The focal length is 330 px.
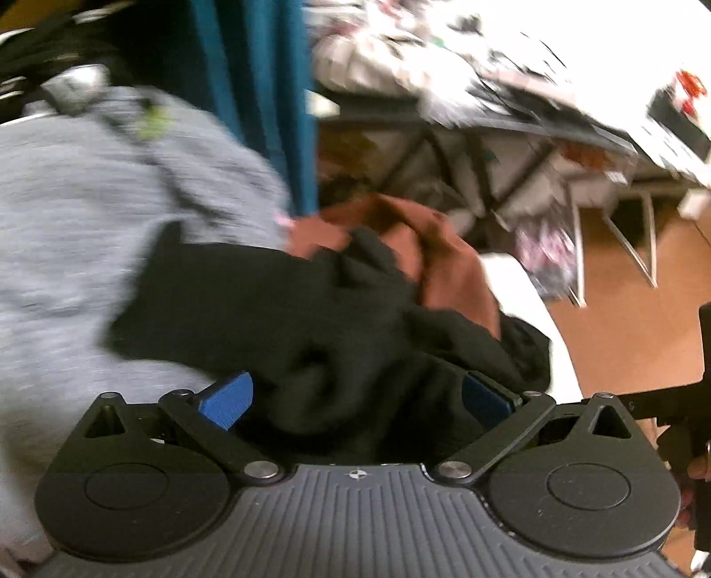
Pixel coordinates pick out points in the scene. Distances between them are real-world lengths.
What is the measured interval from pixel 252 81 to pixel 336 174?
571 mm

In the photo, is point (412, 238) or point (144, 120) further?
point (412, 238)

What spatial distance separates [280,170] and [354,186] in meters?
0.416

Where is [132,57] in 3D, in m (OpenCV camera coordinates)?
(-0.254, -0.269, 0.232)

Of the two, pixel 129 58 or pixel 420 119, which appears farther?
pixel 420 119

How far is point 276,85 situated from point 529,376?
44.3cm

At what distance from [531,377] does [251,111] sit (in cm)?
42.3

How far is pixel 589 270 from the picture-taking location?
135.6 centimetres

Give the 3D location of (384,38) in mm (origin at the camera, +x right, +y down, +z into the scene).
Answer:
(44, -445, 447)

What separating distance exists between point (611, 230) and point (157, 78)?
224.9 centimetres

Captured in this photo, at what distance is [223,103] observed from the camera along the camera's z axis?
0.994 ft

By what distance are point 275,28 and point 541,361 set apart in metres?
0.472

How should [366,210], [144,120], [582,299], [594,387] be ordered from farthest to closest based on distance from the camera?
1. [582,299]
2. [594,387]
3. [366,210]
4. [144,120]

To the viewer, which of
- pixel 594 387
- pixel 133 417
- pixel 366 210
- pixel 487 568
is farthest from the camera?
pixel 594 387

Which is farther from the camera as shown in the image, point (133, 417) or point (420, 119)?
point (420, 119)

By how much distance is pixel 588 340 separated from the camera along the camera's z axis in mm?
1110

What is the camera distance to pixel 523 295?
0.527 m

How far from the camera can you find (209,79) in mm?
269

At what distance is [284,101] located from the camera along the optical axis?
0.369m

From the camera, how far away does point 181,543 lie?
36 mm

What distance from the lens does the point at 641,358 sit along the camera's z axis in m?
1.054

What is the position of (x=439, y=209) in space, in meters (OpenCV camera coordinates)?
(0.260, -0.280, 1.026)

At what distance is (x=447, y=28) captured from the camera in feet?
1.970
